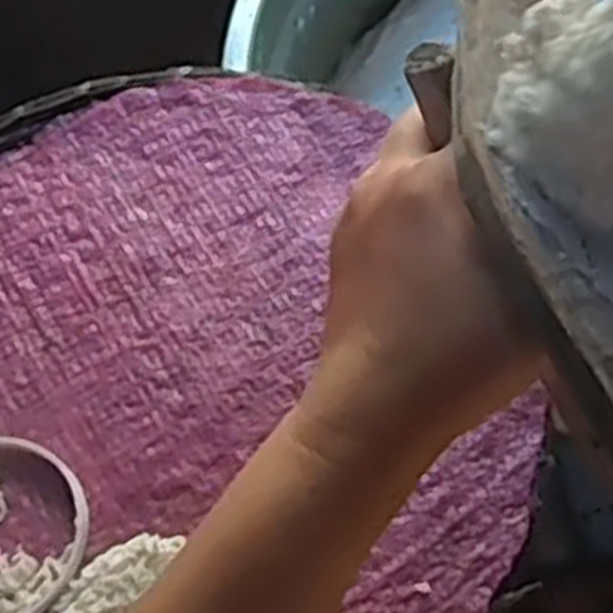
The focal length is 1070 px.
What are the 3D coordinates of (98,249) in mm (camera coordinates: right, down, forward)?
(-104, -30, 557)

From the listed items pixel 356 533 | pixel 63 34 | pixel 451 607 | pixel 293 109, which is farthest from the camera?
pixel 63 34

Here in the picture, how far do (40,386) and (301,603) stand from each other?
0.264 meters

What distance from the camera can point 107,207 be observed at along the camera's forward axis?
0.565 meters

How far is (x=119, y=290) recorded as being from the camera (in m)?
0.546

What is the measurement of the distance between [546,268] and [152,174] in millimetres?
347

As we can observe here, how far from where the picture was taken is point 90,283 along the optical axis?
0.550 meters

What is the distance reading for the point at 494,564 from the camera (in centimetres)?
45.9

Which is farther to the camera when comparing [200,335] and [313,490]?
[200,335]

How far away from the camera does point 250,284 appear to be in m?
0.537

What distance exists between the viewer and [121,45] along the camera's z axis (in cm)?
93.8

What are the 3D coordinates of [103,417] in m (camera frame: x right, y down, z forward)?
(-0.094, 0.051, 0.521)

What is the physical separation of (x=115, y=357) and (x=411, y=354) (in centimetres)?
27.3

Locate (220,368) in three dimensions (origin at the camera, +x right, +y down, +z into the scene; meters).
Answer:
(-0.040, 0.029, 0.521)

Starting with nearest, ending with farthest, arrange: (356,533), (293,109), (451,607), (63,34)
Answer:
(356,533), (451,607), (293,109), (63,34)

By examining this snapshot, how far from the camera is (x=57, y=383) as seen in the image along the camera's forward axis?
532mm

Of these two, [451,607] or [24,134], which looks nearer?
[451,607]

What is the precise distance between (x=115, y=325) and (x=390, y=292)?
273mm

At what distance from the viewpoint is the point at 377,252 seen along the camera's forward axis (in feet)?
0.970

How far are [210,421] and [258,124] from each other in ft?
0.525

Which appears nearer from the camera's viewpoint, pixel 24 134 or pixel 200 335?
pixel 200 335

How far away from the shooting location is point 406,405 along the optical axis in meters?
0.286
